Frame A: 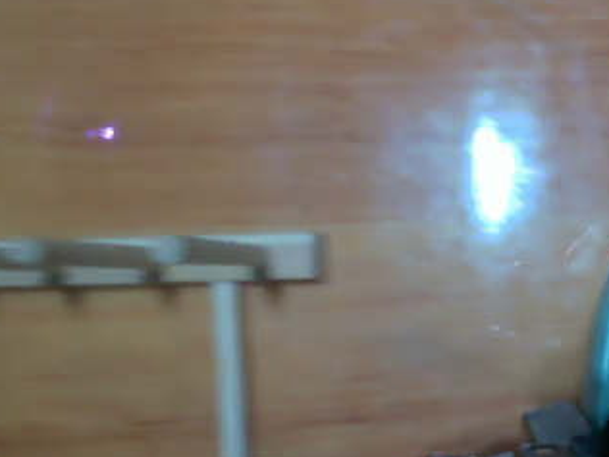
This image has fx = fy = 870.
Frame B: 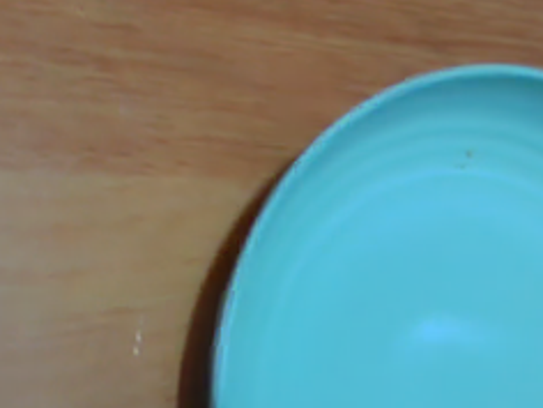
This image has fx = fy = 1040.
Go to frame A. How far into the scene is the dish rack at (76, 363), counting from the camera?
396 millimeters
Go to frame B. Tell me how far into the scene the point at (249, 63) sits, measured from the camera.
313 millimeters
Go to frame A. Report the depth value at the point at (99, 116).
399 millimeters
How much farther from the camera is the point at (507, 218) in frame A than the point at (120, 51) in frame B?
60 millimeters
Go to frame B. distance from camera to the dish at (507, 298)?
334 millimeters
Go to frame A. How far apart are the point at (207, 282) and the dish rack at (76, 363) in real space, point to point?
68 millimeters
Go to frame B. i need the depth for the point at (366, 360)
307 millimeters
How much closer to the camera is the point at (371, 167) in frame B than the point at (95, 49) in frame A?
89 millimeters
